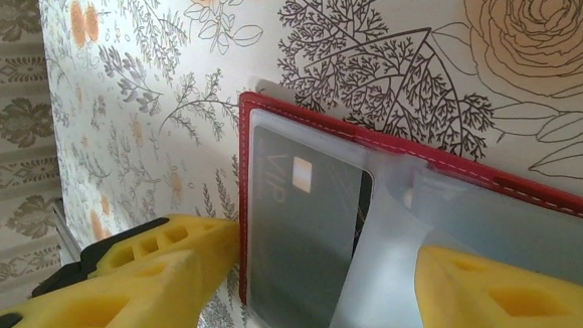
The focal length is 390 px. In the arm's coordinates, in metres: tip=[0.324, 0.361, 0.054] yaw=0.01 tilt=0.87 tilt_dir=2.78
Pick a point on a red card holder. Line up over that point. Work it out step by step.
Red card holder: at (499, 181)
Going straight down, the gripper lands at: (381, 229)
Offset right in the image ≈ 0.028 m
Offset up in the image ≈ 0.019 m
Image right, in the arm's axes = (cos(yaw), sin(yaw)) = (cos(0.01), sin(0.01)) = (1.000, 0.010)
Image up, in the arm's axes = (-sin(yaw), cos(yaw)) = (-0.010, 1.000)
Move = offset right * image right + offset up * image up = 0.028 * (1.000, 0.010) + 0.019 * (-0.010, 1.000) = (0.028, 0.019) m
New position = tip + move = (0.324, 0.361) + (0.028, 0.019) = (0.352, 0.380) m
Distance to move = sqrt(0.028^2 + 0.019^2) = 0.034 m
Lined up before moving (within 0.02 m)? 0.034 >= 0.02, so no
